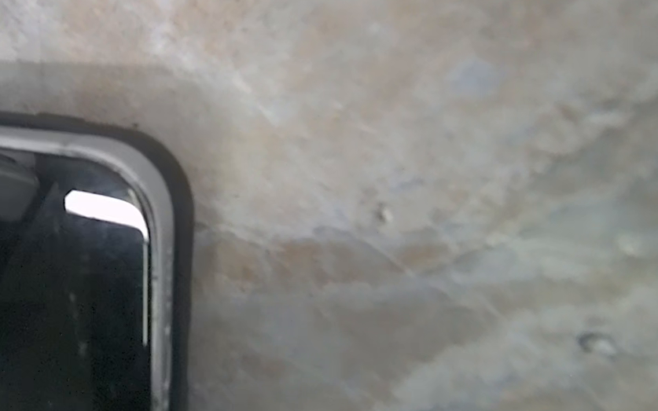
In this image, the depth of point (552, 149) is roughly 0.089 m.
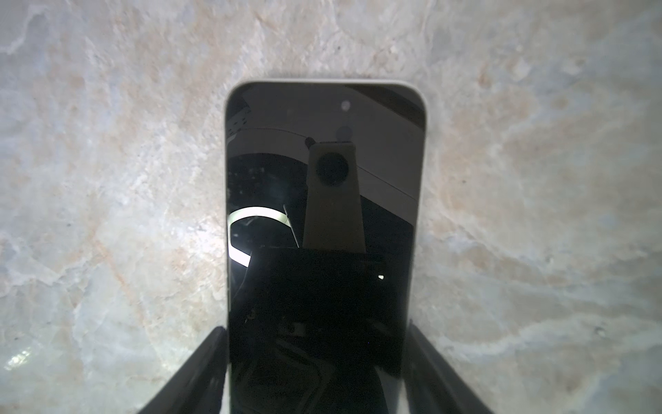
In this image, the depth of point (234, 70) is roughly 0.091 m.
